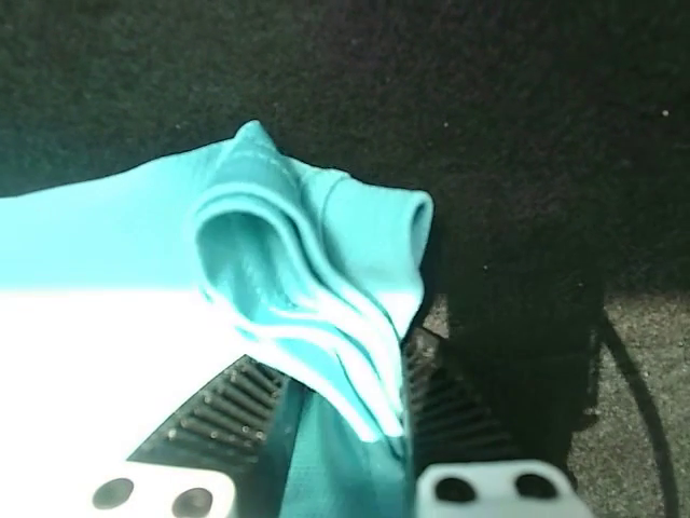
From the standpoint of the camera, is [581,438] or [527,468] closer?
[527,468]

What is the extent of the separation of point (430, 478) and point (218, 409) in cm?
4.2

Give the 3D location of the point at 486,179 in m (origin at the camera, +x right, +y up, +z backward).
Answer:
(0.031, 0.016, -0.105)

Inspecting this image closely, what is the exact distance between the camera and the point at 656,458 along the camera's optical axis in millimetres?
123

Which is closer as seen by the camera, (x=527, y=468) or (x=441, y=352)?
(x=527, y=468)

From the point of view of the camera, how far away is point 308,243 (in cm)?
10.2

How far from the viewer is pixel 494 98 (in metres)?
0.10

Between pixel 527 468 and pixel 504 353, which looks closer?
pixel 527 468

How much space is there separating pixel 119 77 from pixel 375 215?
64 mm

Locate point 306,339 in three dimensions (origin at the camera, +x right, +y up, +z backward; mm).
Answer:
(-7, -19, -109)

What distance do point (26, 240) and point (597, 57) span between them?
5.07 inches

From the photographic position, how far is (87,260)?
0.11m

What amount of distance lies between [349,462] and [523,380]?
0.05 meters

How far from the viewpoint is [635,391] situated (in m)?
0.12

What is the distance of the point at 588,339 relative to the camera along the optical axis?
11.4 centimetres

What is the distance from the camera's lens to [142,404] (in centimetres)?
12.6

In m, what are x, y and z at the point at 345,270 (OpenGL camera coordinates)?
(0.001, -0.004, -0.104)

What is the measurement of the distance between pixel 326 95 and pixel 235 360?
6.3 cm

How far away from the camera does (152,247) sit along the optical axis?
0.363 ft

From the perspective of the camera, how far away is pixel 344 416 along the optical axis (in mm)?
110
